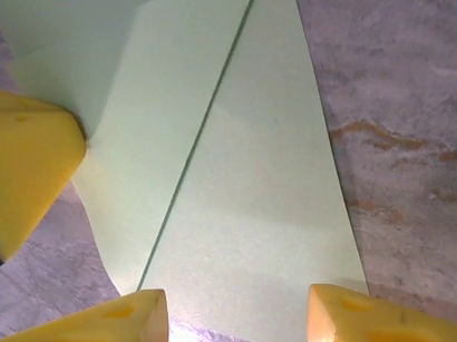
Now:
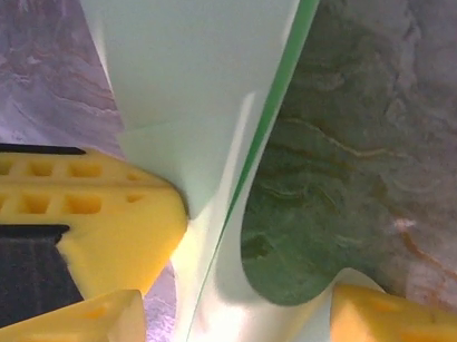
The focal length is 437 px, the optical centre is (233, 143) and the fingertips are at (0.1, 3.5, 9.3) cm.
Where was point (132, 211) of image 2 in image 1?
[20, 128]
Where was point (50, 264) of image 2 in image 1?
out of view
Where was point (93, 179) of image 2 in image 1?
out of view
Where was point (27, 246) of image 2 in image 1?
out of view
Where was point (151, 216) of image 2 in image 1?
[42, 135]
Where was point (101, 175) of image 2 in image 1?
out of view
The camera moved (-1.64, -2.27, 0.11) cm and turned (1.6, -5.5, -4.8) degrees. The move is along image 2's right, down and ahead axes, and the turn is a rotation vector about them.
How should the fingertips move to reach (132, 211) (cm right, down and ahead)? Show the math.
Match in image 1: (20, 128)
Lens distortion: small
With the camera's turn undone = (20, 128) rotated by (-1.6, 5.5, 4.8) degrees = (71, 125)
Disparity in y = 125 - 211 = -86 px
Pixels from centre = 125 - 143 = -18 px
Depth = (focal length · move down - pixels from centre · move ahead) / disparity = (437 · (-2.27) - (-18) · 0.11) / (-86) = (-991.99 - (-1.98)) / (-86) = -990.01 / (-86) = 11.5 cm
Right of the camera = (x - centre x) · depth / focal length = (132 - 233) · 11.5 / 437 = -2.7 cm
Down from the camera = (y - centre y) · depth / focal length = (211 - 143) · 11.5 / 437 = 1.8 cm
Offset = (right, down, depth) - fingertips = (-2.7, 1.8, 11.5) - (0.1, 3.5, 9.3) = (-2.8, -1.7, 2.2) cm
Between the fingers? no
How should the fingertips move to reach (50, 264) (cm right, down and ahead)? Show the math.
Match in image 1: out of view, so can't triangulate
Depth by eye ≈ 10.1 cm
Right of the camera = (x - centre x) · depth / focal length = (50 - 233) · 10.1 / 437 = -4.2 cm
Down from the camera = (y - centre y) · depth / focal length = (264 - 143) · 10.1 / 437 = 2.8 cm
Offset = (right, down, depth) - fingertips = (-4.2, 2.8, 10.1) - (0.1, 3.5, 9.3) = (-4.3, -0.7, 0.8) cm
Between the fingers? maybe
